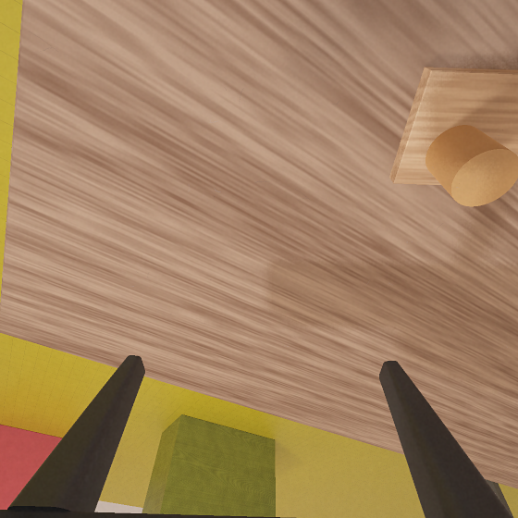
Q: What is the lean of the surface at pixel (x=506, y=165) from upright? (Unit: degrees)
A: 90
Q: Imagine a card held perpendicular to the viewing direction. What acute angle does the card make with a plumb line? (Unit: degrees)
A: 49
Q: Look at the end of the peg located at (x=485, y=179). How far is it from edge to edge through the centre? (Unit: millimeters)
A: 29
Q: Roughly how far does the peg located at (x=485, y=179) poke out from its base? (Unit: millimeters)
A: 33
